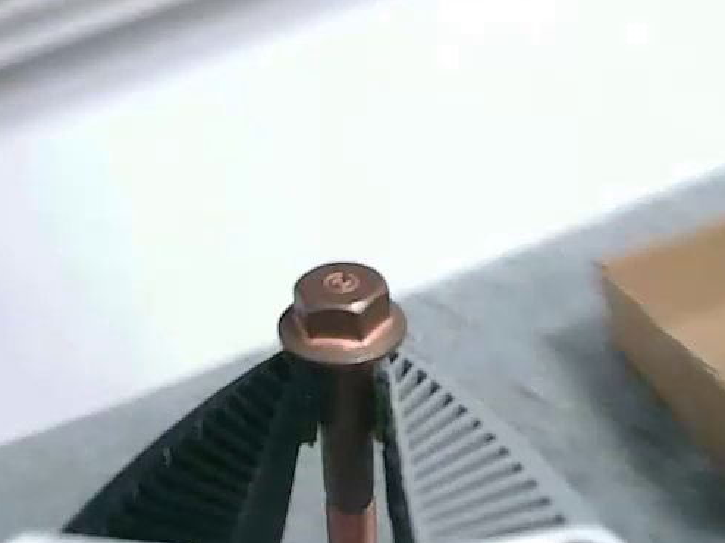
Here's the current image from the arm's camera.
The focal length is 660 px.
point column 567, row 160 depth (centimetres)	50.3
point column 581, row 347 depth (centimetres)	38.5
point column 565, row 261 depth (centimetres)	48.4
point column 493, row 389 depth (centimetres)	37.1
point column 194, row 165 depth (centimetres)	43.8
point column 633, row 245 depth (centimetres)	47.7
point column 536, row 251 camera range (centimetres)	51.1
